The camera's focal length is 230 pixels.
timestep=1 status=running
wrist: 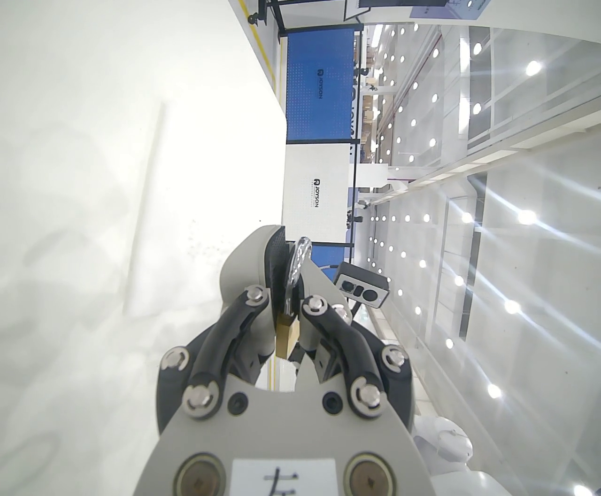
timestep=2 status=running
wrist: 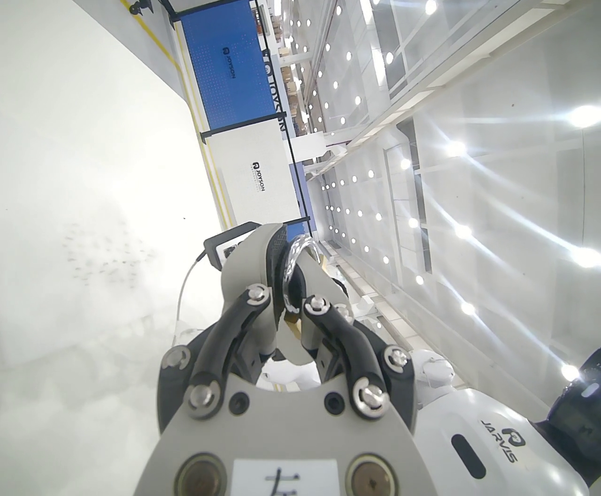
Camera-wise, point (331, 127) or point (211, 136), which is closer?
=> point (211, 136)
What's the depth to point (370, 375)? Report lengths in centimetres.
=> 6.7
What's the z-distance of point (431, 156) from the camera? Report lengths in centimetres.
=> 611.7
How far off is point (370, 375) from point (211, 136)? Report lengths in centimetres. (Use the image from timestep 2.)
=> 335.8
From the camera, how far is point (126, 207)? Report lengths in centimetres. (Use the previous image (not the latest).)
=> 17.4
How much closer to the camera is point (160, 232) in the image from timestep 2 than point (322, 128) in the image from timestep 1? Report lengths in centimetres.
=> 255.3
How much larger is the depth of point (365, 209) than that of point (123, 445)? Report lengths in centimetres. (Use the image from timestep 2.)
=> 797.3
